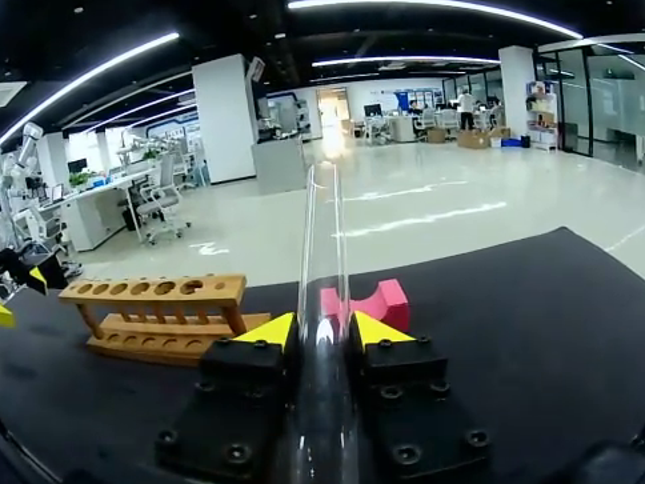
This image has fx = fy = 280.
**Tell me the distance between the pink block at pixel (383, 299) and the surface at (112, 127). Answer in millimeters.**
About 7309 millimeters

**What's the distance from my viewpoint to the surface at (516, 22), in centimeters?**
About 287.8 centimeters

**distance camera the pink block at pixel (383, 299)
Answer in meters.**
About 0.256 meters

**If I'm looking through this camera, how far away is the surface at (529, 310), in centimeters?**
About 23.6 centimeters

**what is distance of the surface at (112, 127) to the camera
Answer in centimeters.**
About 486.2 centimeters

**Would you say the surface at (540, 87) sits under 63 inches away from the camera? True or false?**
False

